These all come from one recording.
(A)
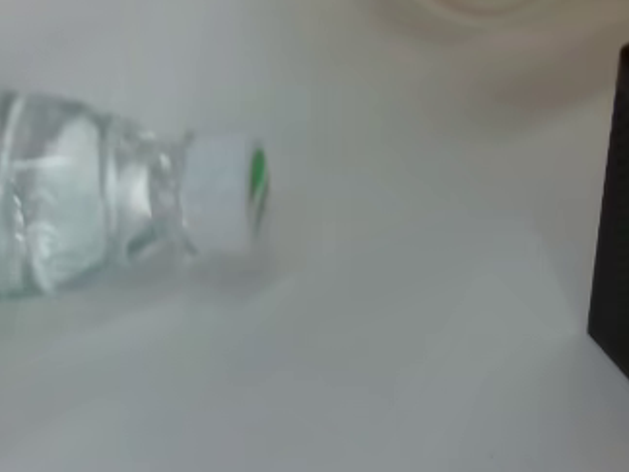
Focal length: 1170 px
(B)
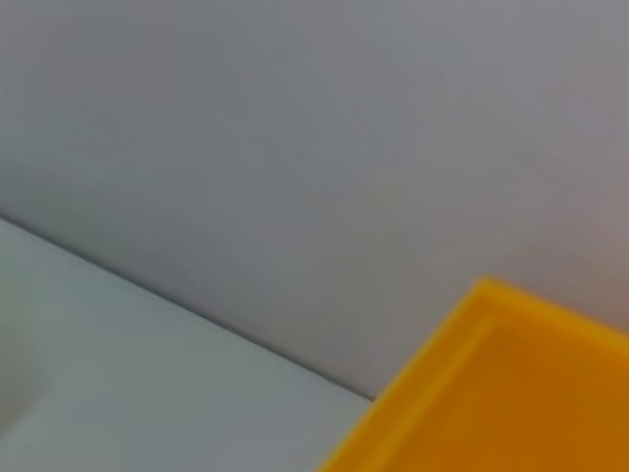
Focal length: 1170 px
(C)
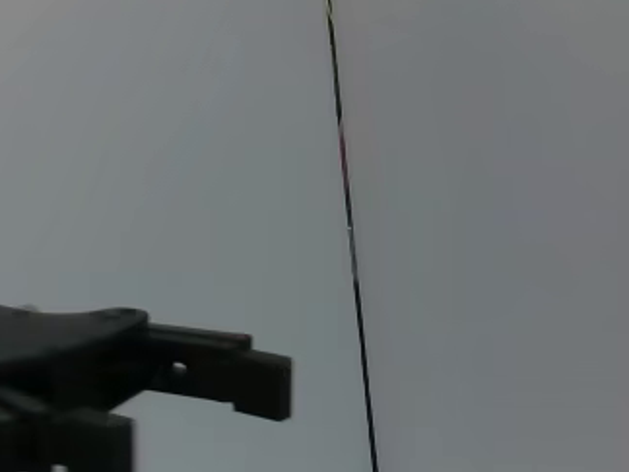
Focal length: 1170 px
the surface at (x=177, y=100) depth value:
0.90 m
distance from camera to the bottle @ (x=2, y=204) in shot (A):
0.31 m
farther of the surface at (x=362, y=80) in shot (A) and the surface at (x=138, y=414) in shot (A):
the surface at (x=362, y=80) in shot (A)
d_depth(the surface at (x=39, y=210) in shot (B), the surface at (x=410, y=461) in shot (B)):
0.23 m
